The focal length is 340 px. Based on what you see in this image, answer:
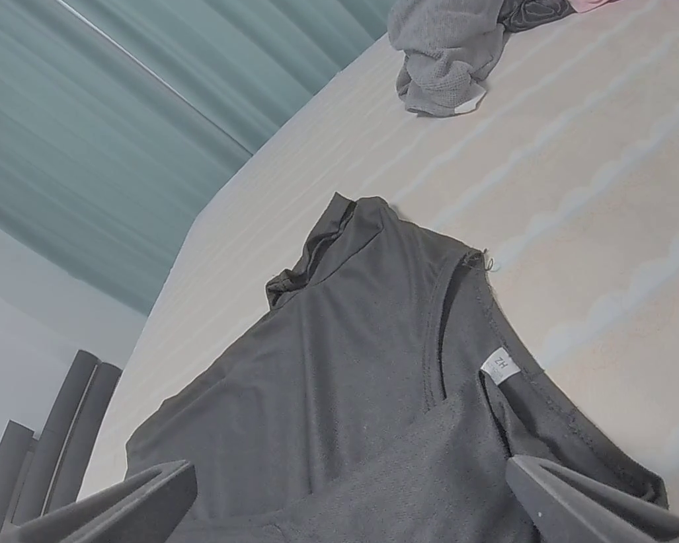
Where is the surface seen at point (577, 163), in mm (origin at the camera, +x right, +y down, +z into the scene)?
(171, -80, 212)

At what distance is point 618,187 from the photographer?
178 mm

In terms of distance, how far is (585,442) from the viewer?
12.1 centimetres

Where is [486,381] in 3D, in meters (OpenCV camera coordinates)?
(0.076, 0.056, 0.163)

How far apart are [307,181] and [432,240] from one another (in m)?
0.39

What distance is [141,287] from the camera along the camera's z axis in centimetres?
224.2

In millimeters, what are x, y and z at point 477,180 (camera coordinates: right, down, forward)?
(118, -79, 280)

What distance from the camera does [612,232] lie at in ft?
0.55

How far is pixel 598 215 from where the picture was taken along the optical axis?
181mm

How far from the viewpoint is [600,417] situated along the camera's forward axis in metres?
0.12

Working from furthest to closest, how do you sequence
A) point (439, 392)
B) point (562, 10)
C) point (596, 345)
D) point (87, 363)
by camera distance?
point (87, 363) → point (562, 10) → point (439, 392) → point (596, 345)

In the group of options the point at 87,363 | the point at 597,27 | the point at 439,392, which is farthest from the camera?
the point at 87,363

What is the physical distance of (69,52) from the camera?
48.13 inches

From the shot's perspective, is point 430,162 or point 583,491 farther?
point 430,162

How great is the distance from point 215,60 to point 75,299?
6.018ft

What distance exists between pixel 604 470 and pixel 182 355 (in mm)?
611

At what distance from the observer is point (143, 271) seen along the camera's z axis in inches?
84.71

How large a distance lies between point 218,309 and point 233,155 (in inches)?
51.75

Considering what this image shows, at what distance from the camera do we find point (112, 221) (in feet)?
6.14

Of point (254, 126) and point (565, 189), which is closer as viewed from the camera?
point (565, 189)

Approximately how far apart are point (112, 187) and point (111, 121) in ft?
1.30

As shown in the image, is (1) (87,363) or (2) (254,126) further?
(1) (87,363)

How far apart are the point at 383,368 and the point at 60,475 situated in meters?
2.26
